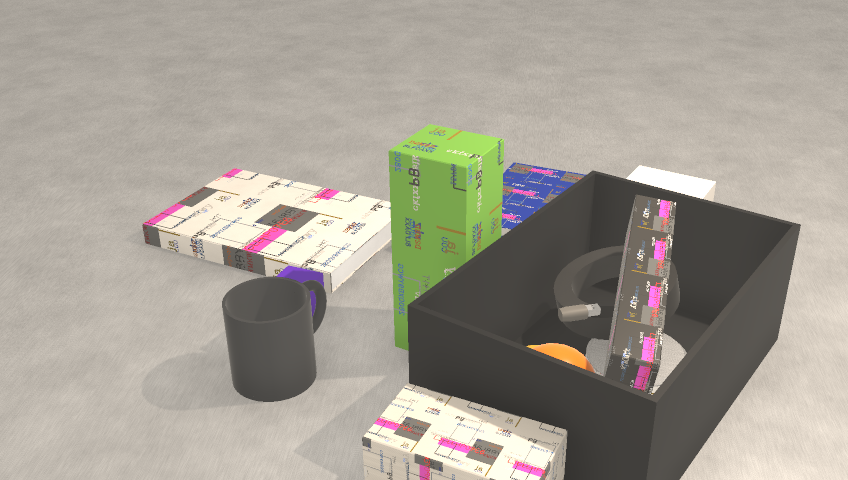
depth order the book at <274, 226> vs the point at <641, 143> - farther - The point at <641, 143>
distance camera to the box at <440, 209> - 76 cm
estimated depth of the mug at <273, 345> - 76 cm
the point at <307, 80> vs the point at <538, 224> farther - The point at <307, 80>
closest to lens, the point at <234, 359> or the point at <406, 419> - The point at <406, 419>
